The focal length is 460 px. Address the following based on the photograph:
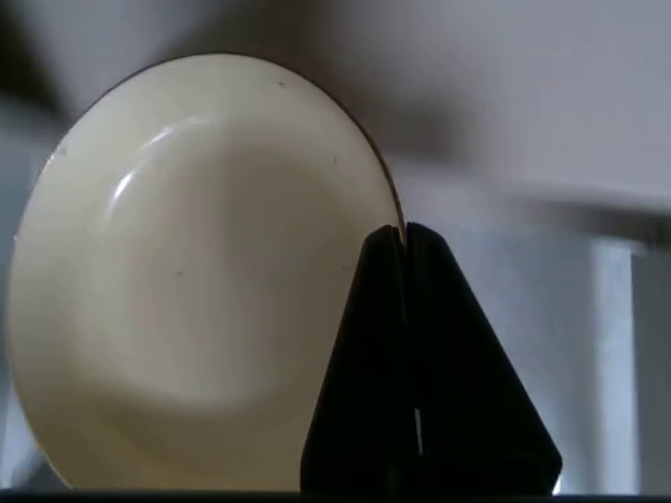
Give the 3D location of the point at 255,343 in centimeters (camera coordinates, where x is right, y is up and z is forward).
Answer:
(-2.7, -3.2, 16.2)

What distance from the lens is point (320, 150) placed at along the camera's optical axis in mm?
150

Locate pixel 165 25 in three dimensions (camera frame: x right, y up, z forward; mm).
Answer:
(-83, 111, 232)

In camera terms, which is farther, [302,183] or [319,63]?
[319,63]

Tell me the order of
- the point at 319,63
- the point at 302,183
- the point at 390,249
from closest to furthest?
the point at 390,249 → the point at 302,183 → the point at 319,63

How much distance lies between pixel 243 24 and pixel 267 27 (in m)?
0.012

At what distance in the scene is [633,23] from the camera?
7.40 inches

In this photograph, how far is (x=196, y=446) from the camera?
16.3 cm

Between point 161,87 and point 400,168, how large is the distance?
0.348ft

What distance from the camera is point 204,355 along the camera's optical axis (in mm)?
165

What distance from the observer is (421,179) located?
0.696ft

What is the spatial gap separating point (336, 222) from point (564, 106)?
0.121 m

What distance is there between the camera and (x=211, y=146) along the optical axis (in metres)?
0.162

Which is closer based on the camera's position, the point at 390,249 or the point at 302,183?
the point at 390,249

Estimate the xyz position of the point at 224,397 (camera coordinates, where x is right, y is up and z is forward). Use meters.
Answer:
(-0.038, -0.051, 0.165)

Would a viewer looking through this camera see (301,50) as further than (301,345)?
Yes

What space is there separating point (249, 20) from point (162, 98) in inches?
3.44

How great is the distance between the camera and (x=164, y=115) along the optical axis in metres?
0.163

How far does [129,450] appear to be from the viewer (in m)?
0.160

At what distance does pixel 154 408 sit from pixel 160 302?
3.7 cm

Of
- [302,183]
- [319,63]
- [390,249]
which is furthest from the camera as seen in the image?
[319,63]

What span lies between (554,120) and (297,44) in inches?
4.84

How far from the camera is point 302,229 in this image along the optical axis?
15.5 cm
